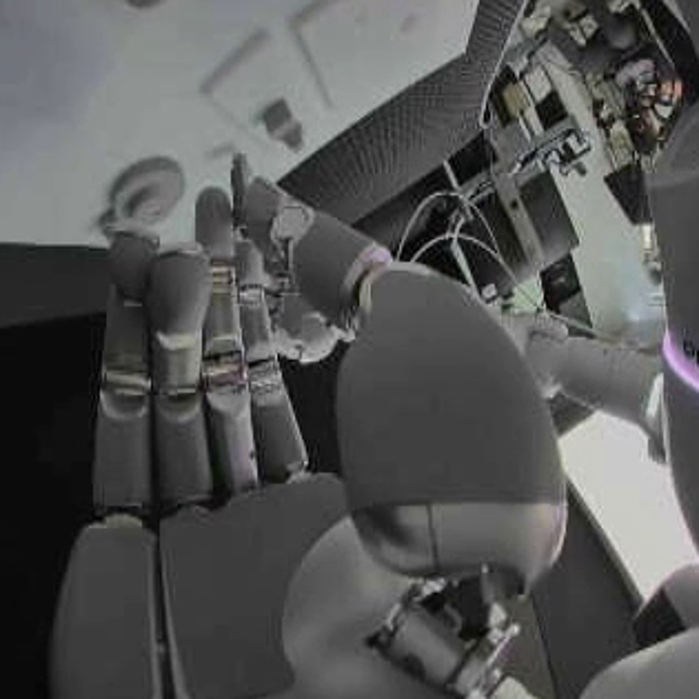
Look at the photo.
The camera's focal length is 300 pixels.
Between the point at (271,16) and the point at (380,67), how much farther out is the latter?
Something like 0.093 metres.
How far from the camera would you say the point at (451,120) is?
Its depth is about 0.430 metres.
How far does the camera sit from the point at (578,294)?
Somewhere near 3.180 metres.
